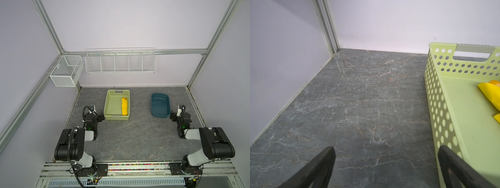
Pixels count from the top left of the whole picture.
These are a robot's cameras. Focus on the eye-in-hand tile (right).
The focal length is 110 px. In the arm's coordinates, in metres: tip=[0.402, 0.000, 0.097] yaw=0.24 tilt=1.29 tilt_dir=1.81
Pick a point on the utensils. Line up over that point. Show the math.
Utensils: pixel (498, 83)
Going straight down, the gripper lands at: (383, 176)
Gap right in the picture ≈ 0.256 m
Gap up in the picture ≈ 0.144 m
Picture right, in the arm's axes = (cos(yaw), sin(yaw)) = (cos(0.24), sin(0.24)) = (0.971, 0.238)
Picture up, in the arm's axes = (-sin(yaw), cos(yaw)) = (-0.238, 0.971)
Move = gap right · picture right + gap up · picture up = 0.256 · (0.971, 0.238) + 0.144 · (-0.238, 0.971) = (0.214, 0.201) m
Target = tip + move = (0.402, 0.000) + (0.214, 0.201) = (0.616, 0.201) m
Distance to move = √(0.214² + 0.201²) = 0.294 m
Lined up to begin with (within 0.02 m)? 0.294 ≥ 0.02, so no
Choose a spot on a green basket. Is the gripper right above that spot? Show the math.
Green basket: pixel (435, 97)
Going straight down, the gripper lands at: (383, 176)
Gap right in the picture ≈ 0.087 m
Gap up in the picture ≈ 0.087 m
Picture right, in the arm's axes = (cos(yaw), sin(yaw)) = (cos(0.24), sin(0.24)) = (0.971, 0.238)
Picture up, in the arm's axes = (-sin(yaw), cos(yaw)) = (-0.238, 0.971)
Move = gap right · picture right + gap up · picture up = 0.087 · (0.971, 0.238) + 0.087 · (-0.238, 0.971) = (0.064, 0.105) m
Target = tip + move = (0.402, 0.000) + (0.064, 0.105) = (0.466, 0.105) m
Distance to move = √(0.064² + 0.105²) = 0.123 m
Lined up (within 0.02 m)? 0.123 ≥ 0.02, so no
